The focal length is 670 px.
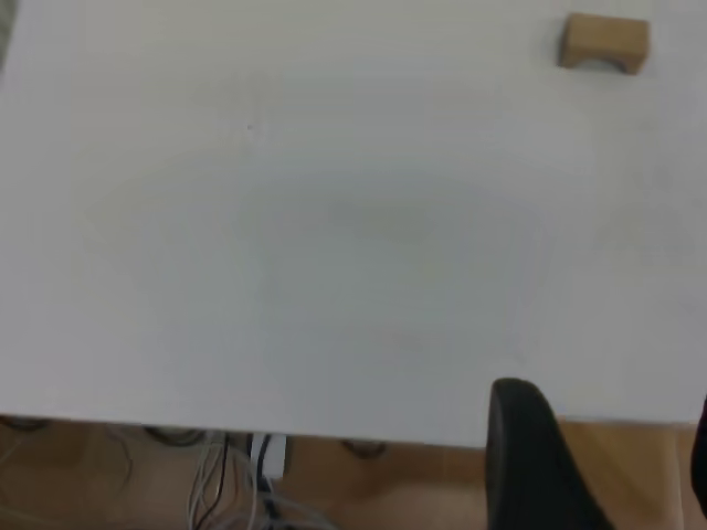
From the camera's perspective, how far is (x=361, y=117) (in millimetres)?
539

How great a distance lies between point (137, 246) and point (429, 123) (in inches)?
9.60

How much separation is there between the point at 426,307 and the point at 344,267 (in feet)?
0.222

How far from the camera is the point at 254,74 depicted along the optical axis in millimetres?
556

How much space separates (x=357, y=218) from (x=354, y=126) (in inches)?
3.11

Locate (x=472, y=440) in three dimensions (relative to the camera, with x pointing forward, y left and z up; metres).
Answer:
(0.455, -0.075, -0.112)

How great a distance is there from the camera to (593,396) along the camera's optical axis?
46.1 centimetres

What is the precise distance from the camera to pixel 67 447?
1215 mm

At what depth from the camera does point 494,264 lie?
0.495 metres

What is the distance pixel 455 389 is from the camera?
1.531 ft

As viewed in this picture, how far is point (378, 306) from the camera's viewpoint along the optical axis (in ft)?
1.602

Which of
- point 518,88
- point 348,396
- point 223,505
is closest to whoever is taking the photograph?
point 348,396

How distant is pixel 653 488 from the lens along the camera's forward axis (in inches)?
41.85

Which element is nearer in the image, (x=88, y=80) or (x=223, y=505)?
(x=88, y=80)

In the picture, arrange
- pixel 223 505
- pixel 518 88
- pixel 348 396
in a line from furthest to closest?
1. pixel 223 505
2. pixel 518 88
3. pixel 348 396

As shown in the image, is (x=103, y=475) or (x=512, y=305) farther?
(x=103, y=475)

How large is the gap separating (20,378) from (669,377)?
45.0cm

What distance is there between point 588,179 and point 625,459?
0.708 m

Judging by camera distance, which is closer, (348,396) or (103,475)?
(348,396)

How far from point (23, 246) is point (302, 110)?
9.29 inches

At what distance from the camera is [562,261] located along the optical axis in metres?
0.494

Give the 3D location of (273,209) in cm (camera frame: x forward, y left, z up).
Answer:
(51.7, 6.7, 4.9)

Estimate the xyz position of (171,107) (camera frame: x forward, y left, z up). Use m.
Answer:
(0.549, 0.152, 0.134)
